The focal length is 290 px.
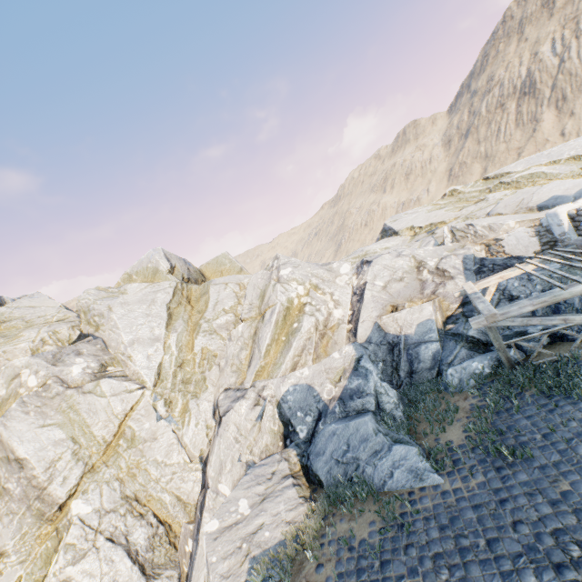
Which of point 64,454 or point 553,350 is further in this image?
point 64,454

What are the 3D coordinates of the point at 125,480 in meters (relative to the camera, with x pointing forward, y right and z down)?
(13.75, -7.80, 8.96)

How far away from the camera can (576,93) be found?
4406cm

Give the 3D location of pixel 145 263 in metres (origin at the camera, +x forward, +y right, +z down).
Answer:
(21.25, -10.66, -2.03)

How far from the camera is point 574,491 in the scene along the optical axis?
5.20 meters

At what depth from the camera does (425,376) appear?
1077 centimetres

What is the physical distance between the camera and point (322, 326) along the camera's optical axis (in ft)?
46.4

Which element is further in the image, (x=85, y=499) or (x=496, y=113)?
(x=496, y=113)

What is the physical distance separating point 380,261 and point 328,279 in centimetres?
292

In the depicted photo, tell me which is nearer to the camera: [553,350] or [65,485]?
[553,350]

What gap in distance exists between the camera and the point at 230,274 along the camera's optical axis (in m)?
26.0

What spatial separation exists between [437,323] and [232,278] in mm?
13452

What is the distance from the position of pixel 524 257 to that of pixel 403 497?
1050 cm

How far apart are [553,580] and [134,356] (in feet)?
56.5

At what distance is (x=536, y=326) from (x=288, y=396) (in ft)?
29.5

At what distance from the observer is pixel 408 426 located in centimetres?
898

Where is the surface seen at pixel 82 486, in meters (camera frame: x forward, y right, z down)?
(13.47, -9.66, 9.03)

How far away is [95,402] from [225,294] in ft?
30.2

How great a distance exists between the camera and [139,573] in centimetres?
1212

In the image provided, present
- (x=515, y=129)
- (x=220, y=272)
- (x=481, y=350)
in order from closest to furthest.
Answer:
(x=481, y=350) < (x=220, y=272) < (x=515, y=129)

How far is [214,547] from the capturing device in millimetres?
7301

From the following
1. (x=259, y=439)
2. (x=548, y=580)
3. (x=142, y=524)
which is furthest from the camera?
(x=142, y=524)

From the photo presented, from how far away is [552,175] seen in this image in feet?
61.7
